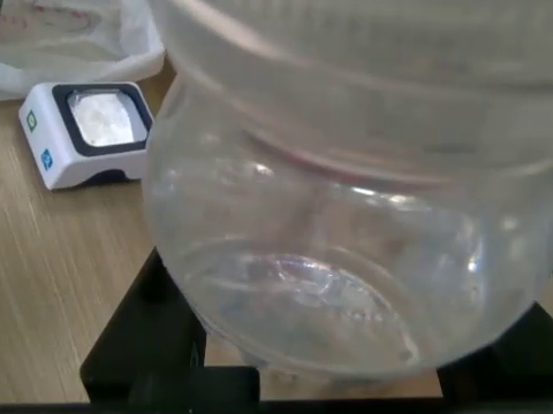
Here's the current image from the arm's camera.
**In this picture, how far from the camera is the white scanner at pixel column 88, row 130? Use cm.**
35 centimeters

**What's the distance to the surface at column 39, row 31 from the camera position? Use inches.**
18 inches

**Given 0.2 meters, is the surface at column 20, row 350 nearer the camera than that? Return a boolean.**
false

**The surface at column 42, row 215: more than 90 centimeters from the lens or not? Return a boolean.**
false

